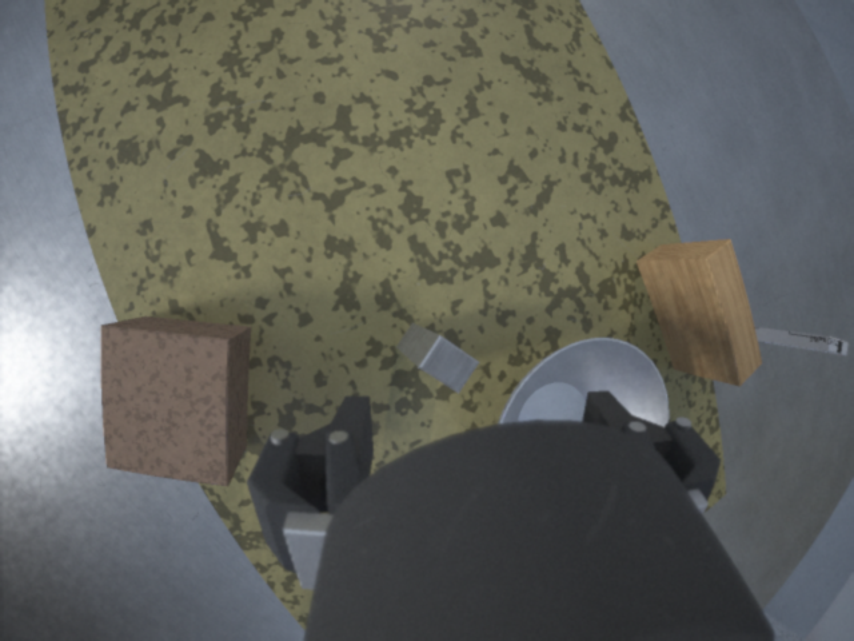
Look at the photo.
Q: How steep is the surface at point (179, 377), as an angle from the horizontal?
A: Approximately 0 degrees
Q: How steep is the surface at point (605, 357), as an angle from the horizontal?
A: Approximately 55 degrees
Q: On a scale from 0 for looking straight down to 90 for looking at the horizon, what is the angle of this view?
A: Approximately 14 degrees
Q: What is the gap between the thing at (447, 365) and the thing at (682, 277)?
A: Approximately 5.2 inches
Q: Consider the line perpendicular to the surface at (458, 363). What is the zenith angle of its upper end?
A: Approximately 0 degrees
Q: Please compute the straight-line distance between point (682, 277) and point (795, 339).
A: Approximately 4.9 inches
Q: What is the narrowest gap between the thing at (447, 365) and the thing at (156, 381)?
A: Approximately 2.8 inches
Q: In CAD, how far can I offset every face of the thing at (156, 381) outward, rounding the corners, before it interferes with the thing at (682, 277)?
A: Approximately 8.7 inches
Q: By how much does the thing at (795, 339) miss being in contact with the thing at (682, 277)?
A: Approximately 2.5 inches
